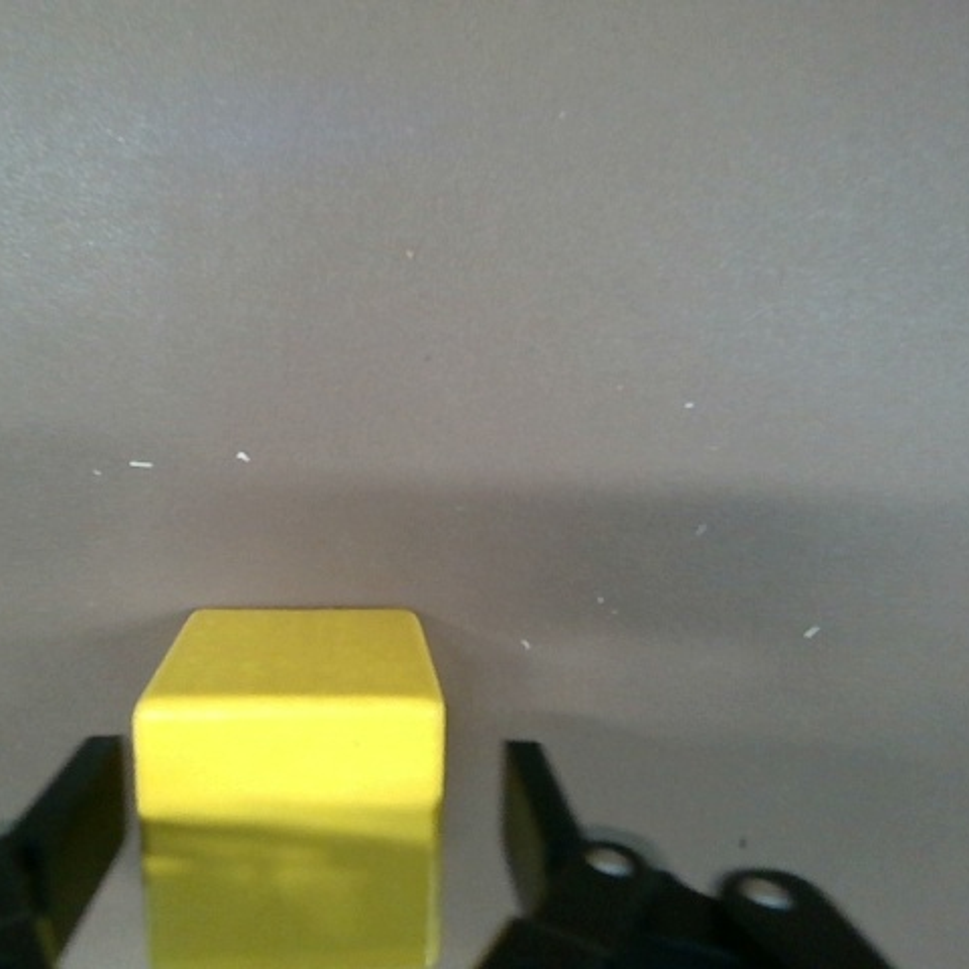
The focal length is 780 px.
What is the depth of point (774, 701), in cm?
17.7
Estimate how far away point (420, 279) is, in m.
0.162
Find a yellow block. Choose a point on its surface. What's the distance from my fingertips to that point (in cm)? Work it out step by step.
Where the fingertips would meet: at (321, 772), depth: about 16.4 cm
Yellow block: at (289, 725), depth: about 12.2 cm
Forward = object depth - fingertip depth = 12.2 - 16.4 = -4.2 cm
Right of the fingertips: about -0.2 cm
Down from the fingertips: about -2.2 cm
Total distance = sqrt(forward^2 + right^2 + down^2) = sqrt((-4.2)^2 + (-0.2)^2 + (-2.2)^2) = 4.7 cm
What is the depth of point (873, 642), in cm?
17.6
